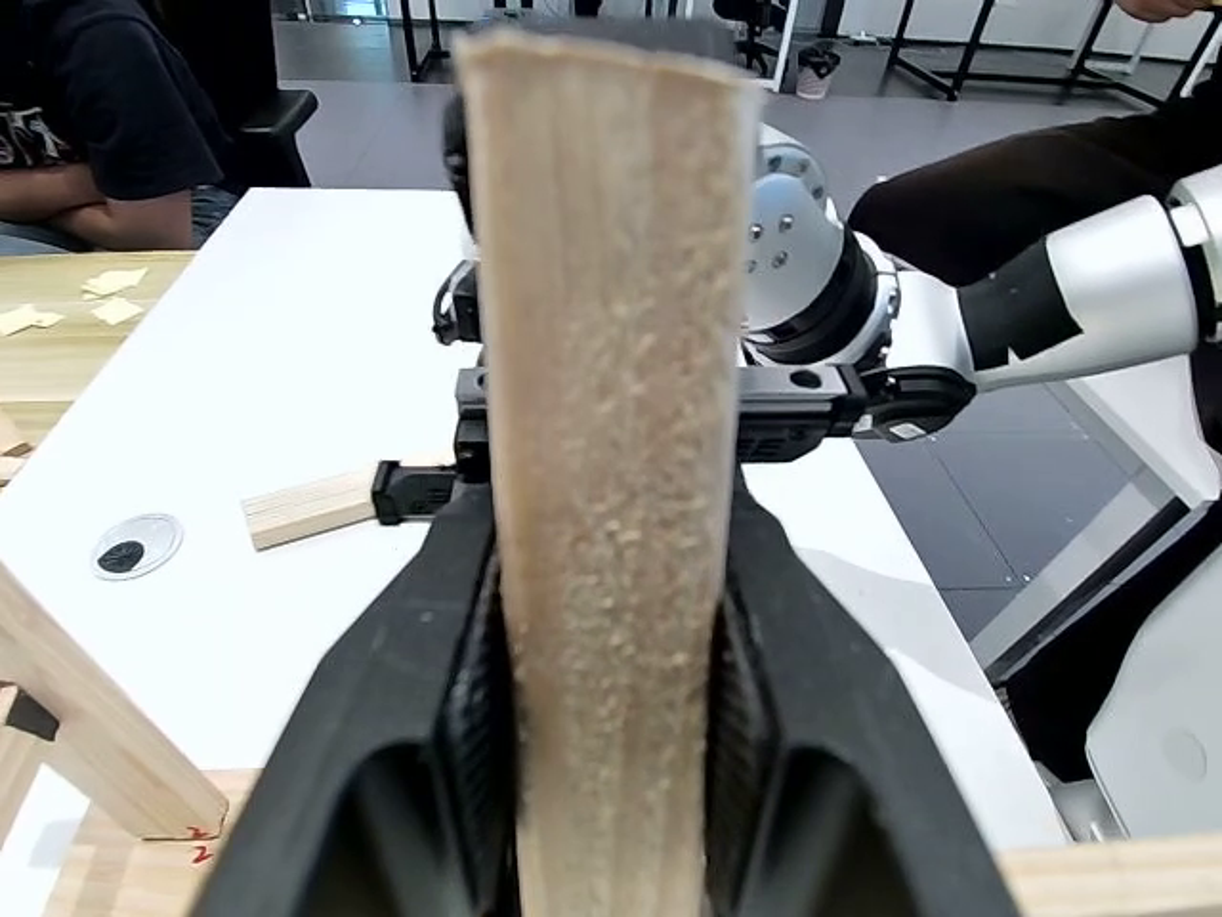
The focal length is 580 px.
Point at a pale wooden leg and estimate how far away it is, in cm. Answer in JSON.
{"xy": [608, 151], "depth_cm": 5.2}
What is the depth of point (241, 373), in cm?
57.8
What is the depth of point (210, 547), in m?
0.432
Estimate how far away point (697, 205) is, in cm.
5.4
